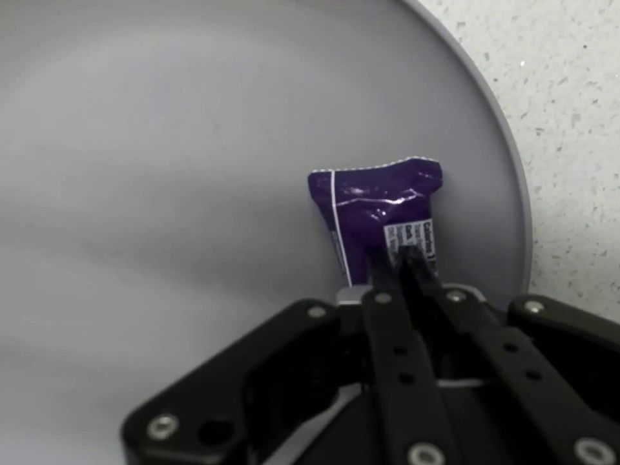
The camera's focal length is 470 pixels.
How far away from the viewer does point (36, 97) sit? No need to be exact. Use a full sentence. Along the camera's viewing axis, point (36, 97) is 17 centimetres out.
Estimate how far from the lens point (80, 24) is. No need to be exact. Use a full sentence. Looking through the camera, point (80, 24) is about 16 centimetres away.
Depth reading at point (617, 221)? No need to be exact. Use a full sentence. The camera is separated from point (617, 221) by 21 centimetres.
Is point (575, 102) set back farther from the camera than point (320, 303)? yes
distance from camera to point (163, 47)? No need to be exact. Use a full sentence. The range from the camera to point (163, 47) is 16 centimetres.
